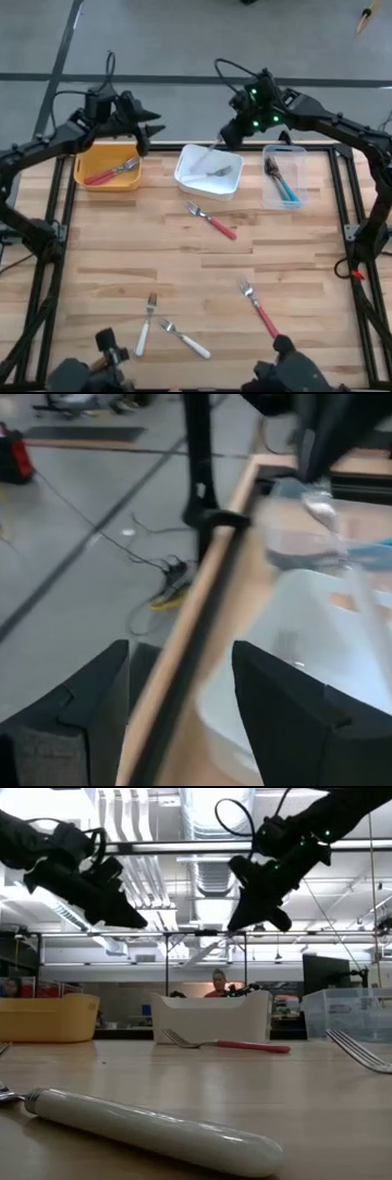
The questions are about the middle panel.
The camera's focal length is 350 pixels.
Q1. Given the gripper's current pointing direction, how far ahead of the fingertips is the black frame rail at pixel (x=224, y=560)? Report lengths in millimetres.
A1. I'd say 366 mm.

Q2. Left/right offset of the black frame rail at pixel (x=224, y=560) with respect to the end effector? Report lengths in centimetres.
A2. That's 8.9 cm to the right.

